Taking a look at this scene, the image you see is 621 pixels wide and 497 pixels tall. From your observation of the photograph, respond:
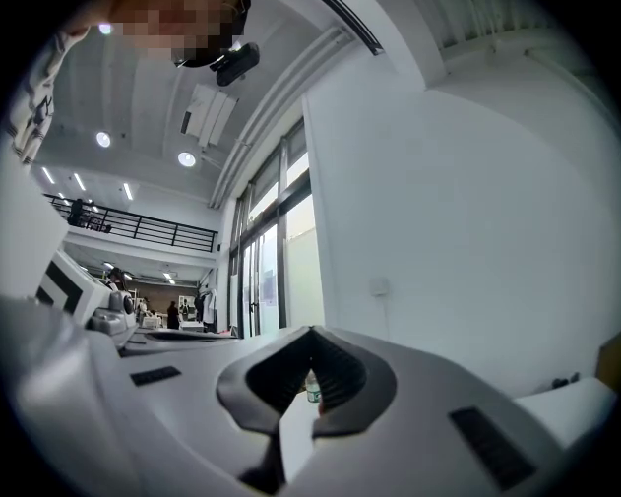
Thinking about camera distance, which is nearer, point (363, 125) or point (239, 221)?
point (363, 125)

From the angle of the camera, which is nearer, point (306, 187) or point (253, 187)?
point (306, 187)

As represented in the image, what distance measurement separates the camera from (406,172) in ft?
2.132

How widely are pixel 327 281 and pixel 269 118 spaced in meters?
3.414

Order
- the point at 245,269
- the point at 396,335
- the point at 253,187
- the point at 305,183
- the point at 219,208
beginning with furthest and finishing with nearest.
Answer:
the point at 219,208 → the point at 253,187 → the point at 245,269 → the point at 305,183 → the point at 396,335

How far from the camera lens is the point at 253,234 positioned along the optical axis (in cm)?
270.2

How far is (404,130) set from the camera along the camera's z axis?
664 millimetres

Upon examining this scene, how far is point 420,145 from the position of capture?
594mm

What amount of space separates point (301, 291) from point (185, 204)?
5.331 meters

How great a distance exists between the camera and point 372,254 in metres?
0.740

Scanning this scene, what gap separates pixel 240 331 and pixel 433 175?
11.310 feet

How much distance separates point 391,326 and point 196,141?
5.279m

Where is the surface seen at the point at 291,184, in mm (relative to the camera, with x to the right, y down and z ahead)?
(-254, -864, 1910)

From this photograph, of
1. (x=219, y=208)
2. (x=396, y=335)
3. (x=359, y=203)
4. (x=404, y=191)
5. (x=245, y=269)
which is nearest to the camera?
(x=396, y=335)

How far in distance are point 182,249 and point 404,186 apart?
527.5 centimetres

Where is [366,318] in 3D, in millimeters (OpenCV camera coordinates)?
(287, 359, 693)

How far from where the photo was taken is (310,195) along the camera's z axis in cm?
181.6

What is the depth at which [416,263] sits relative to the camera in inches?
22.45

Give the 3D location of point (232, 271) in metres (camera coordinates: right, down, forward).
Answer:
(-2.000, 0.580, 3.560)

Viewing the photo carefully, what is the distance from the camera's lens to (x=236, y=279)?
3.226 metres

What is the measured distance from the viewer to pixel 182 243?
3849mm

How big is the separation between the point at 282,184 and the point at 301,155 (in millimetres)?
571
